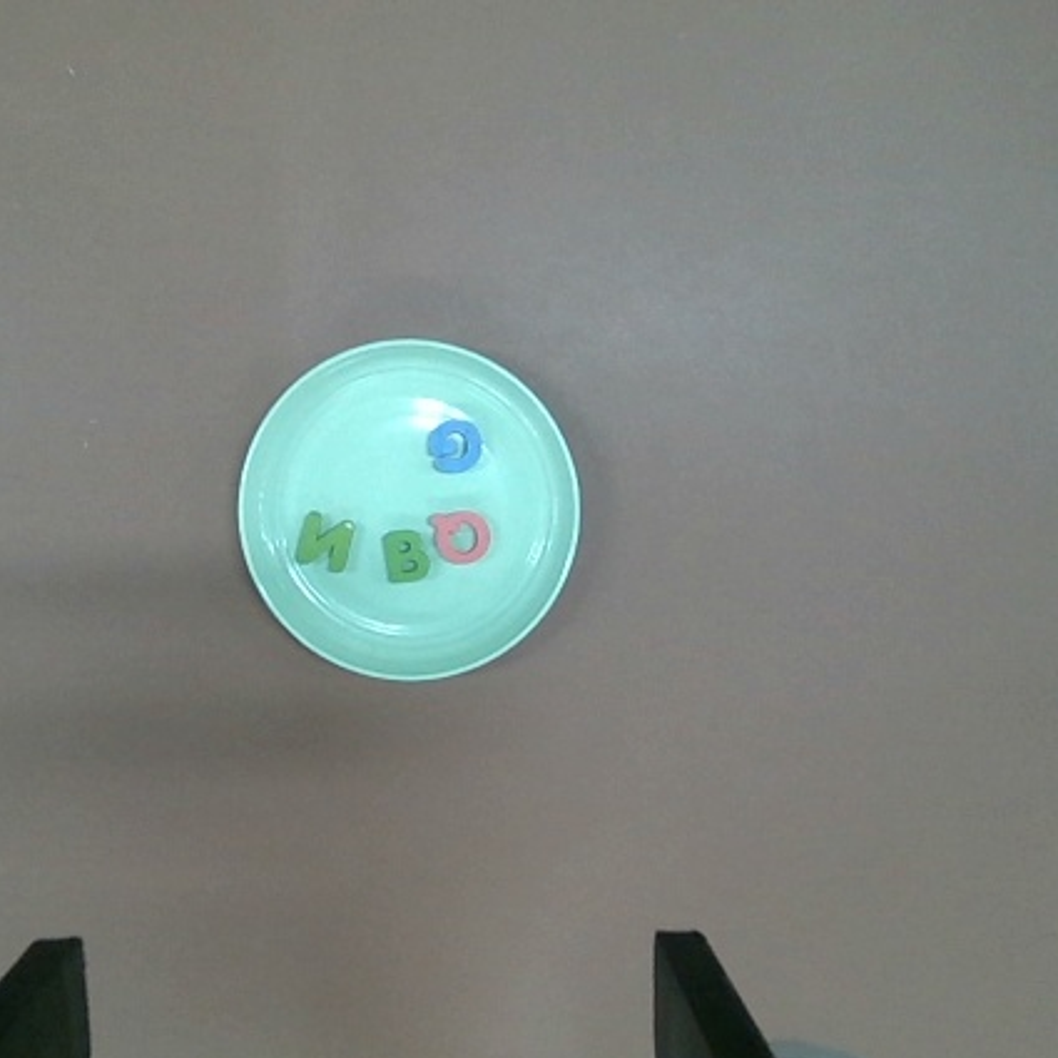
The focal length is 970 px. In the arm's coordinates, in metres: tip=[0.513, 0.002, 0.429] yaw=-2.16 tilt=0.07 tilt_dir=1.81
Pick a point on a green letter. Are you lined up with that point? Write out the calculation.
Green letter: at (314, 541)
Going straight down, the gripper lands at: (442, 581)
Offset right in the picture ≈ -0.076 m
Offset up in the picture ≈ 0.025 m
Picture right, in the arm's axes = (cos(yaw), sin(yaw)) = (cos(-2.16), sin(-2.16)) = (-0.556, -0.831)
Picture up, in the arm's axes = (-sin(yaw), cos(yaw)) = (0.831, -0.556)
Move = offset right · picture right + offset up · picture up = -0.076 · (-0.556, -0.831) + 0.025 · (0.831, -0.556) = (0.063, 0.049) m
Target = tip + move = (0.513, 0.002) + (0.063, 0.049) = (0.576, 0.051) m
Length of the move = √(0.063² + 0.049²) = 0.080 m
Lined up (within 0.02 m)? 0.080 ≥ 0.02, so no
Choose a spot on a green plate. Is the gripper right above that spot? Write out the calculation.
Green plate: at (409, 484)
Going straight down, the gripper lands at: (442, 581)
Offset right in the picture ≈ -0.018 m
Offset up in the picture ≈ 0.059 m
Picture right, in the arm's axes = (cos(yaw), sin(yaw)) = (cos(-2.16), sin(-2.16)) = (-0.556, -0.831)
Picture up, in the arm's axes = (-sin(yaw), cos(yaw)) = (0.831, -0.556)
Move = offset right · picture right + offset up · picture up = -0.018 · (-0.556, -0.831) + 0.059 · (0.831, -0.556) = (0.059, -0.018) m
Target = tip + move = (0.513, 0.002) + (0.059, -0.018) = (0.572, -0.016) m
Length of the move = √(0.059² + (-0.018)²) = 0.062 m
Lined up (within 0.02 m)? 0.062 ≥ 0.02, so no
